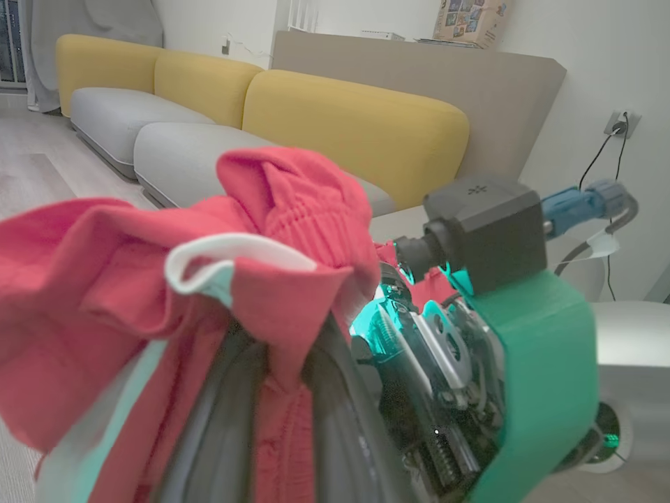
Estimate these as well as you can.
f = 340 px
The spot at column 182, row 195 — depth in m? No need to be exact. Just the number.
1.3

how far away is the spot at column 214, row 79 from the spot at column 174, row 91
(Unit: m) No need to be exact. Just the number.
0.5

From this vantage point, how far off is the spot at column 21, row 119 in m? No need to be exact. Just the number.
2.2

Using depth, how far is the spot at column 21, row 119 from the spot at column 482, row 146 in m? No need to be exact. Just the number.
3.1

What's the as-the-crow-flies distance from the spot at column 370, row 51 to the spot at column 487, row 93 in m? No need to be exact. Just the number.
0.6

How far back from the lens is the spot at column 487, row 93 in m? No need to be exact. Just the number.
1.3

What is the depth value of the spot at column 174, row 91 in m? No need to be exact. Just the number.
2.3

